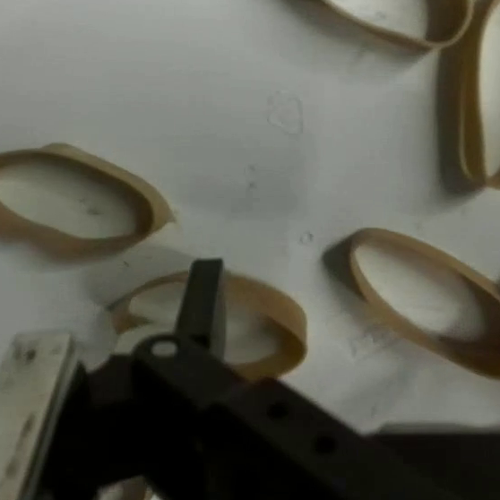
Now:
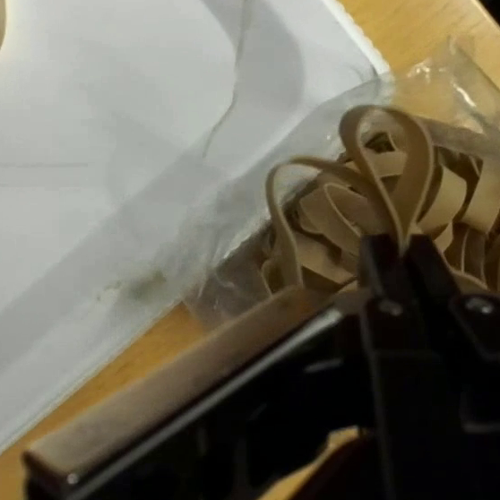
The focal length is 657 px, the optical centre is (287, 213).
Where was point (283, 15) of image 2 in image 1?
out of view
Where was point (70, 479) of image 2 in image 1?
on the gripper
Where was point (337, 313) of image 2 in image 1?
on the gripper
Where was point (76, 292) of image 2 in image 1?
out of view
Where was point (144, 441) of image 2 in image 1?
on the gripper
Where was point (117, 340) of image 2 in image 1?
out of view
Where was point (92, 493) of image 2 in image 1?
on the gripper
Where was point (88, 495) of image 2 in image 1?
on the gripper
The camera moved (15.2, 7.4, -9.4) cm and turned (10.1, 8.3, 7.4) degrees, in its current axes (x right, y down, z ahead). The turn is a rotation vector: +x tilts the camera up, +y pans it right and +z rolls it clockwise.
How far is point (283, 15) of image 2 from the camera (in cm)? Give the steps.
Match in image 1: out of view, so can't triangulate
Depth: about 27.1 cm
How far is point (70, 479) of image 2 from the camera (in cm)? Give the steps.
Match in image 1: it moves with the camera, so can't triangulate
Depth: about 8.1 cm
